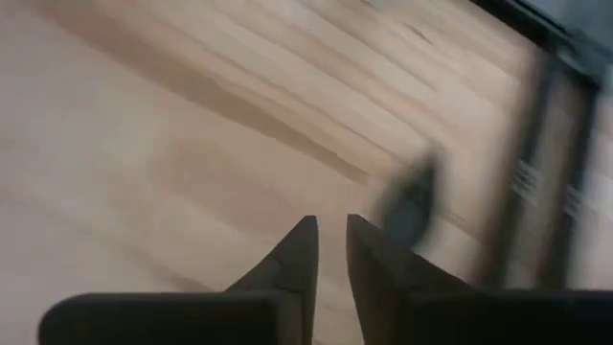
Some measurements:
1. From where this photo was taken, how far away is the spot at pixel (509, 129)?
30.3 centimeters
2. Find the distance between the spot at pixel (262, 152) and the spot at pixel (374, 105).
11.0 centimeters
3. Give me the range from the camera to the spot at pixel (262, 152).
24.9 centimeters
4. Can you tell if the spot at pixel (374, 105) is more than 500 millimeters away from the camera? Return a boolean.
false
